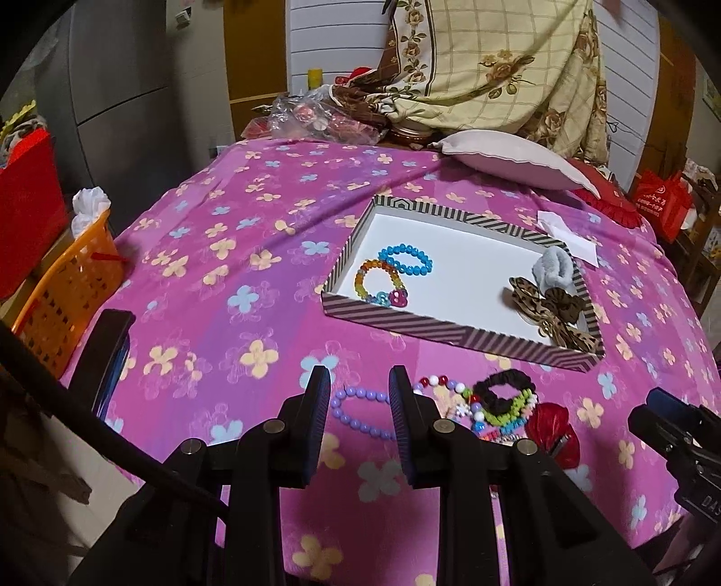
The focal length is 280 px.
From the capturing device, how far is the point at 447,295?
324 mm

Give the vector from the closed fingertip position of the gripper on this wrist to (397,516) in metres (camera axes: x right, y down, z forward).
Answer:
(0.029, 0.132, 0.037)

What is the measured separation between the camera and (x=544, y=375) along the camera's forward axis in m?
0.25

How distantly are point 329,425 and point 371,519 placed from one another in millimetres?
90

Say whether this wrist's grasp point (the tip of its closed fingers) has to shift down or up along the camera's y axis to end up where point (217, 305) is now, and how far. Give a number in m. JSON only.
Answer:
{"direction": "up", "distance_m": 0.031}

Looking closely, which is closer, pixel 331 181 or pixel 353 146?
pixel 331 181

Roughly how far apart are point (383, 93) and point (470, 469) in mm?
1102

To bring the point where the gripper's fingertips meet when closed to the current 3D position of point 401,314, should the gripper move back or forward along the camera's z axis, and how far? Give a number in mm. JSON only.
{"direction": "forward", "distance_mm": 131}

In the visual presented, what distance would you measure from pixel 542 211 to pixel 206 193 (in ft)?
2.40

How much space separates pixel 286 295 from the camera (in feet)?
1.05

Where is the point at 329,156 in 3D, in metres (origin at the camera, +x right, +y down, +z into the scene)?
(-0.081, -0.379, 0.646)

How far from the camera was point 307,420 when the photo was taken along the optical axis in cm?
8.3

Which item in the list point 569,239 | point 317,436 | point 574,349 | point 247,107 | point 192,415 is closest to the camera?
point 317,436

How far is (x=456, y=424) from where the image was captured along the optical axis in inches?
3.00

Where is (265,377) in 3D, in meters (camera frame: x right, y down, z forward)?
(-0.092, 0.072, 0.249)

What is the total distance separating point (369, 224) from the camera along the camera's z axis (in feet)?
1.35

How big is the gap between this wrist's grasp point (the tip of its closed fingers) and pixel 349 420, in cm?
10.9

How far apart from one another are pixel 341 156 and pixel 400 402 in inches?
27.14

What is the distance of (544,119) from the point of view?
2.273 feet

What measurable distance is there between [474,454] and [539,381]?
0.816ft

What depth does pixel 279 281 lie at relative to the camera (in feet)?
1.10

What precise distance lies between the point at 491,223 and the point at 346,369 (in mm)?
317

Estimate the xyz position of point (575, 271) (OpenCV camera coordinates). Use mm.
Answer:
(321, -47, 323)

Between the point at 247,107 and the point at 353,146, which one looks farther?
the point at 247,107

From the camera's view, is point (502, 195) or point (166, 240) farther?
point (502, 195)

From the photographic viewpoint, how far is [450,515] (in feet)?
0.15

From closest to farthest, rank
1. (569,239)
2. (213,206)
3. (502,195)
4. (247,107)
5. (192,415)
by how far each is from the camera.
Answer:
1. (192,415)
2. (569,239)
3. (213,206)
4. (502,195)
5. (247,107)
